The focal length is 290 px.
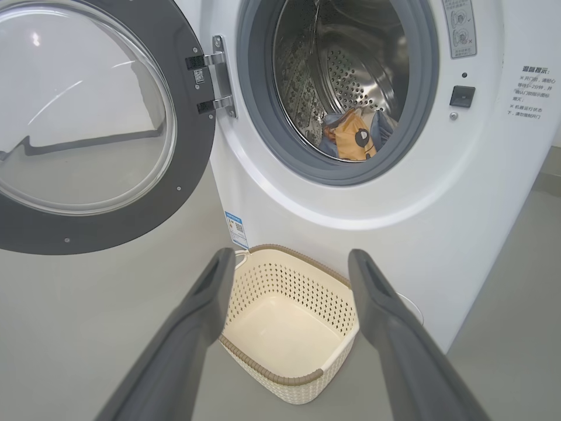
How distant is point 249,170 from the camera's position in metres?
0.581

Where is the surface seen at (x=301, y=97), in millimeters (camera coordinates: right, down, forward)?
(44, -237, 600)

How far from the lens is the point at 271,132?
522 millimetres

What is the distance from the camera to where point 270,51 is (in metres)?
0.493

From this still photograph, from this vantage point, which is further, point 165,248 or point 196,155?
point 165,248

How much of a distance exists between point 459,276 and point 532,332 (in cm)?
28.4

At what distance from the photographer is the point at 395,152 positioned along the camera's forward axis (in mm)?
377

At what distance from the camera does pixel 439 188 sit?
35.4cm

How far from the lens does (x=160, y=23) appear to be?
1.338 feet

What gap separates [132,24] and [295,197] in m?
0.366

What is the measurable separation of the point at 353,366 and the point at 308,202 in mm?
300

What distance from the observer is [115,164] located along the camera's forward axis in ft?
1.455

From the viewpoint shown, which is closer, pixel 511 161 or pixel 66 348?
pixel 511 161

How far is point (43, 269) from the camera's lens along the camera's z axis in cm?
78.7

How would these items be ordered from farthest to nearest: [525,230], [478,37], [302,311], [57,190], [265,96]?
[525,230]
[302,311]
[265,96]
[57,190]
[478,37]

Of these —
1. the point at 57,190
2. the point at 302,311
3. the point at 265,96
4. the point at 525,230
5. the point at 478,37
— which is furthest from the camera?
the point at 525,230

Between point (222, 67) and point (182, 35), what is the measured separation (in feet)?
0.267

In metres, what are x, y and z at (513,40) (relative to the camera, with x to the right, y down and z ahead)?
(0.202, -0.148, 0.237)

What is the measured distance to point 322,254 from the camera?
55.4 cm

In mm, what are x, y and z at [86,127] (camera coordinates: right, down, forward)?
(-274, -116, 399)

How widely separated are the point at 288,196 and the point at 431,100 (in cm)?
30.3

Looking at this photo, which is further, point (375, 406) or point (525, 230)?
point (525, 230)

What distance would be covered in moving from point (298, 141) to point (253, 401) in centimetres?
45.9
